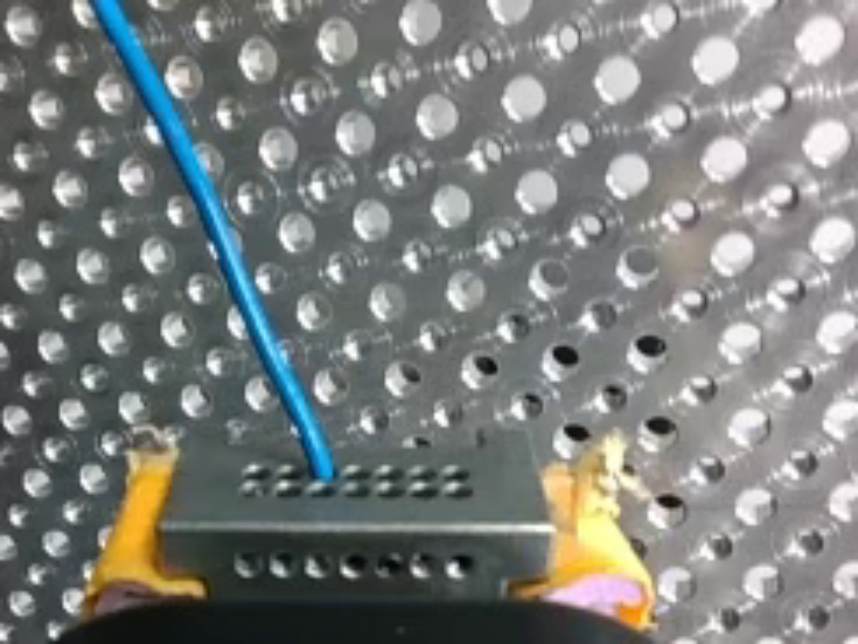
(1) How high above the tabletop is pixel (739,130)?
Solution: about 0.0 in
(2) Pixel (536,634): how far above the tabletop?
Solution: about 6.8 in
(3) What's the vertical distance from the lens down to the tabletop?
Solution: about 9.6 in
